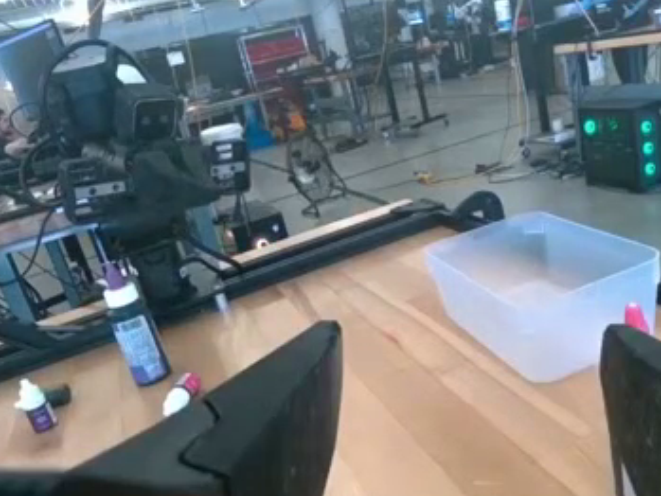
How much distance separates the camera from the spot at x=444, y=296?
55.8 centimeters

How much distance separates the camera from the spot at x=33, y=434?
57.4 centimeters

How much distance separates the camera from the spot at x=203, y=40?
455.9 centimeters

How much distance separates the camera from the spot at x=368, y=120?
479.6 centimeters

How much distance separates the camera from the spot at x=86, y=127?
63.6 centimeters

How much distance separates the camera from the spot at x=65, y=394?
62.0 centimeters

